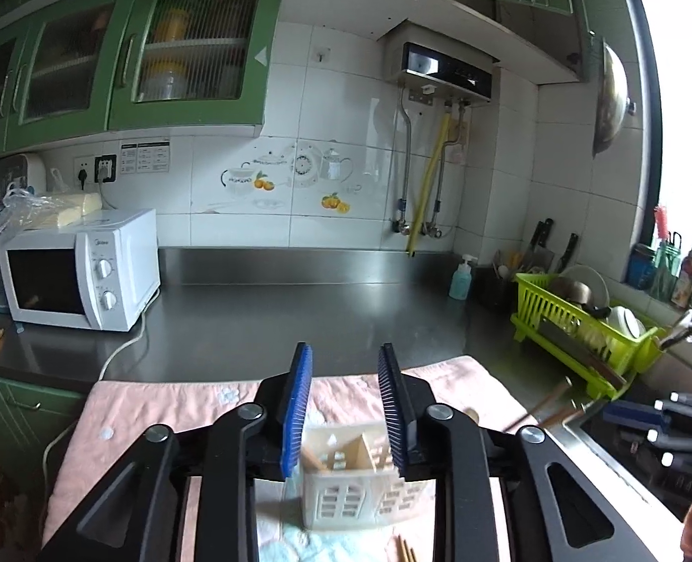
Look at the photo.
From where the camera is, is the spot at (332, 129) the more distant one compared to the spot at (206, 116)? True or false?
true
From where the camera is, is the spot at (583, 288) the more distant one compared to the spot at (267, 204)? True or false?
false
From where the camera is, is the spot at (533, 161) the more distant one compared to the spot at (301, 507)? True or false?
true
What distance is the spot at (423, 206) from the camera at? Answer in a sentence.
The camera's distance to the spot at (423, 206) comes out to 109.0 cm.
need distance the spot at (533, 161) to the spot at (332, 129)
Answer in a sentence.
The straight-line distance between the spot at (533, 161) and the spot at (332, 129) is 79.7 cm.
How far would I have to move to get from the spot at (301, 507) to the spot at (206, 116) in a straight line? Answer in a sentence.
The vector from the spot at (301, 507) to the spot at (206, 116) has a length of 70.3 cm.
